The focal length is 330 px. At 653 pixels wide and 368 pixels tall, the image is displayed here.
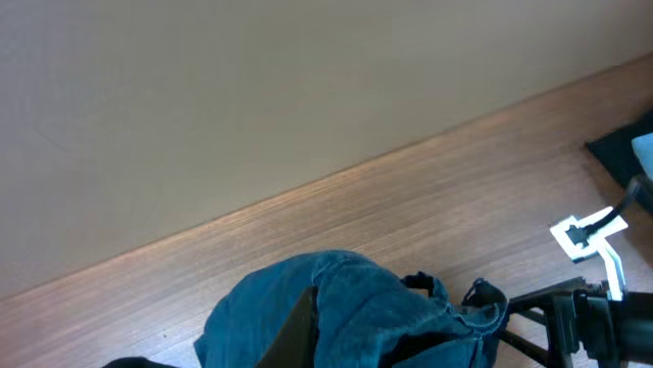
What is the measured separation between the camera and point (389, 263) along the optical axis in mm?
485

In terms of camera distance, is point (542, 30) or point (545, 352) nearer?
point (545, 352)

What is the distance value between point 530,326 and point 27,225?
2.179ft

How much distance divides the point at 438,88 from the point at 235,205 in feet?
1.222

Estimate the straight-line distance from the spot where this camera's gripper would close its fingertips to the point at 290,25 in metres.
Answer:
0.304

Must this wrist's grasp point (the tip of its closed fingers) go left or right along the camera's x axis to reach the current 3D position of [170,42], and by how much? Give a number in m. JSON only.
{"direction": "left", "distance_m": 0.143}

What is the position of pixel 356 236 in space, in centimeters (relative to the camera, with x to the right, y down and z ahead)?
(4.6, 8.1, 51.5)

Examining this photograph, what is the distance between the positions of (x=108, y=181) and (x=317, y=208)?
297 mm

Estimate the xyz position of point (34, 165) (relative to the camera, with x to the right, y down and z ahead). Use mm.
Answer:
(-323, -22, 361)

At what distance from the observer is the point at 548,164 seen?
0.530 metres

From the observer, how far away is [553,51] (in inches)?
20.08

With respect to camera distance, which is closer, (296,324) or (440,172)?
(296,324)

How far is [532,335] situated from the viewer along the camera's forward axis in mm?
410

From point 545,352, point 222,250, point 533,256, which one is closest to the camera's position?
point 545,352

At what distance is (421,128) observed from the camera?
560 mm

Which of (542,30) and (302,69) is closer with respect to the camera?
(302,69)

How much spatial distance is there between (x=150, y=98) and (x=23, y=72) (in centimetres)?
9.8

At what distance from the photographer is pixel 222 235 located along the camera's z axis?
0.549 meters

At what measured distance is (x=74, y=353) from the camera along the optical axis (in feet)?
1.589

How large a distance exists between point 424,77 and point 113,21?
14.36 inches

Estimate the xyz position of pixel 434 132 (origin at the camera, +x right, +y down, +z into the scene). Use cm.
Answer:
(18.8, -9.2, 58.2)

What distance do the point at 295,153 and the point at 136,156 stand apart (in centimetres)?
21.1

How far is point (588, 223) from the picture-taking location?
0.960 ft

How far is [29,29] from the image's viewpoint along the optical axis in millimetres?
259

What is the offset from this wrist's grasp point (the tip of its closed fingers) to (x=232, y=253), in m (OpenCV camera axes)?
(-0.151, 0.076, 0.436)

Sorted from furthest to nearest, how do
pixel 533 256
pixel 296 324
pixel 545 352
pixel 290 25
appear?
pixel 533 256 > pixel 290 25 > pixel 545 352 > pixel 296 324

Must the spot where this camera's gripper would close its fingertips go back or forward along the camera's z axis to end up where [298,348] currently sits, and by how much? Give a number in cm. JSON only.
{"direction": "back", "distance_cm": 3.4}
